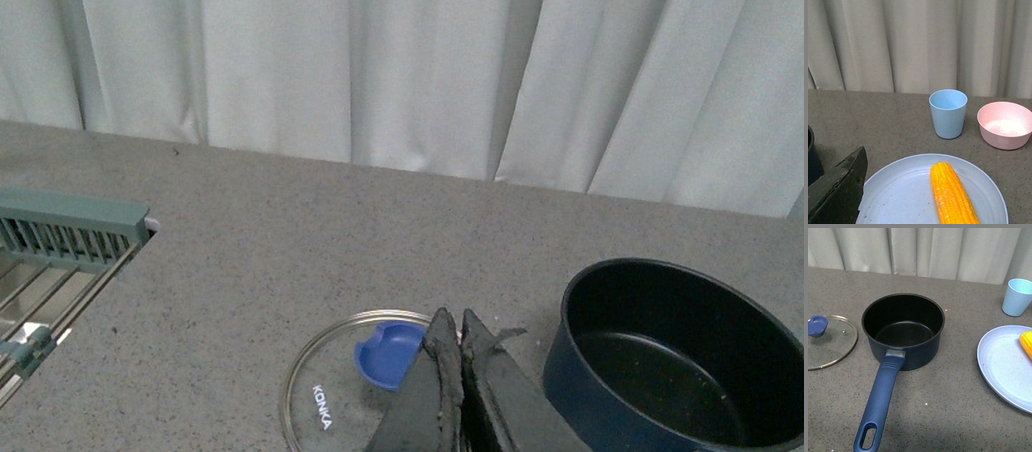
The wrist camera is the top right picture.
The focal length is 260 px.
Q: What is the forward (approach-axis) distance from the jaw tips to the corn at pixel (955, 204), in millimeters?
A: 146 millimeters.
